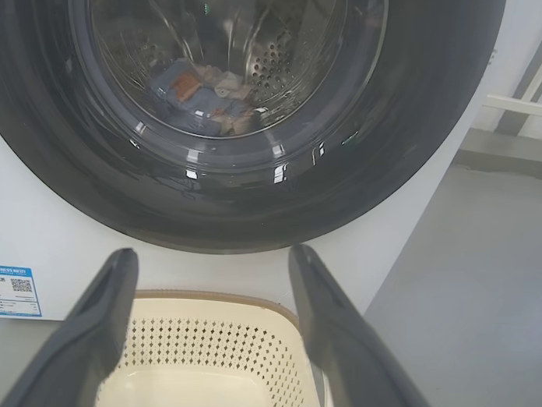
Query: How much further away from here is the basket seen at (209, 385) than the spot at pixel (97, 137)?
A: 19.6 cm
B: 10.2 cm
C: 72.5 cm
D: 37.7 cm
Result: A
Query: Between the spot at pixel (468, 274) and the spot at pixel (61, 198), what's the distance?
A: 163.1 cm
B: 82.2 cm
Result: B
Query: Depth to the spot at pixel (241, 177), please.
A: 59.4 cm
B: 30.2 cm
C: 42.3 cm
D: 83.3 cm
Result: C
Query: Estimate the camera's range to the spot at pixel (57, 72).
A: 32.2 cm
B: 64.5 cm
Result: A
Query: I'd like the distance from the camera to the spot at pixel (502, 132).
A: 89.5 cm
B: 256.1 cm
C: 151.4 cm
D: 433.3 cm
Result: C
